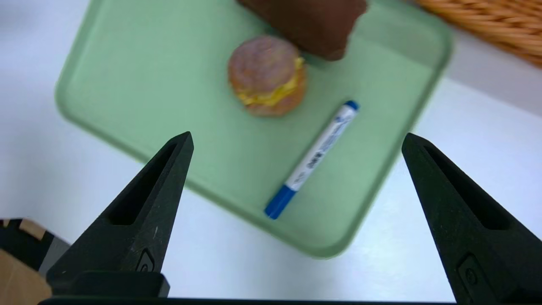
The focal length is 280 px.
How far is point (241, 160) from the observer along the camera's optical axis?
30.4 cm

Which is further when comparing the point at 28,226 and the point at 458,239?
the point at 28,226

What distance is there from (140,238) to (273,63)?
0.201 meters

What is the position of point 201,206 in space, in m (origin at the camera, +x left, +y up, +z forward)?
(0.082, -0.059, 0.314)

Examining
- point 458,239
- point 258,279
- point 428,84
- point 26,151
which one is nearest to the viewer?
point 458,239

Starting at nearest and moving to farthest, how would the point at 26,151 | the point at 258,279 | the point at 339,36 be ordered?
the point at 339,36 → the point at 258,279 → the point at 26,151

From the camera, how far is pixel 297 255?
0.299 metres

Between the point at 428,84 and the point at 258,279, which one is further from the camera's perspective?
the point at 258,279

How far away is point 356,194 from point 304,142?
3.03 inches

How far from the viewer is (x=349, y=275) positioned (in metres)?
0.292

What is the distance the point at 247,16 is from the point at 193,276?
30.0cm

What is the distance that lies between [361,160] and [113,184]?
28.9cm

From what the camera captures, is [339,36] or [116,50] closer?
[339,36]

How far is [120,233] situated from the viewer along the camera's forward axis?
2.74 inches

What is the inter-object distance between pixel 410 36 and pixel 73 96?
38.9 cm

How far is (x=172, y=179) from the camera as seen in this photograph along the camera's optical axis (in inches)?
3.76

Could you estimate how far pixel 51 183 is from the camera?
0.342 metres

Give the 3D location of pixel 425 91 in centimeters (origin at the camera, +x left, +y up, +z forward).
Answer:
(-15.3, 6.3, 27.4)

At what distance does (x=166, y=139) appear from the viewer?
1.034ft

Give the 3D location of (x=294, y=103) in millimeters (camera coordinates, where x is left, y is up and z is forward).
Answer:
(-21, 49, 269)

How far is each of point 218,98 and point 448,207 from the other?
0.261m

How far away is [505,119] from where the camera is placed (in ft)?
0.878

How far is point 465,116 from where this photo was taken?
27.3 centimetres
